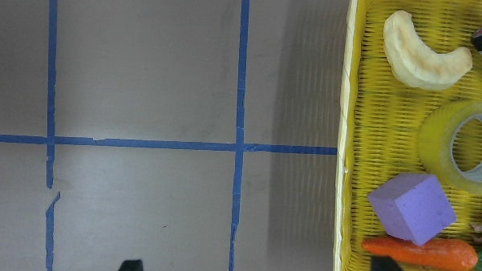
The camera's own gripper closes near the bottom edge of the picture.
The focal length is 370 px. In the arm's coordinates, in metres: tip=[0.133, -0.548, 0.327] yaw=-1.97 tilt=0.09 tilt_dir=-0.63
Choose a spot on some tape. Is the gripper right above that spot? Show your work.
Tape: at (443, 123)
Spot straight below the gripper: (233, 173)
Gap right in the image ≈ 0.246 m
Gap up in the image ≈ 0.057 m
Image right, in the arm's axes = (cos(yaw), sin(yaw)) = (cos(-1.97), sin(-1.97)) = (-0.389, -0.921)
Image up, in the arm's axes = (-sin(yaw), cos(yaw)) = (0.921, -0.389)
Move = gap right × image right + gap up × image up = 0.246 × (-0.389, -0.921) + 0.057 × (0.921, -0.389) = (-0.043, -0.249) m
New position = tip + move = (0.133, -0.548) + (-0.043, -0.249) = (0.090, -0.797) m
Distance to move = √((-0.043)² + (-0.249)²) = 0.253 m
Lined up (within 0.02 m)? 0.253 ≥ 0.02, so no
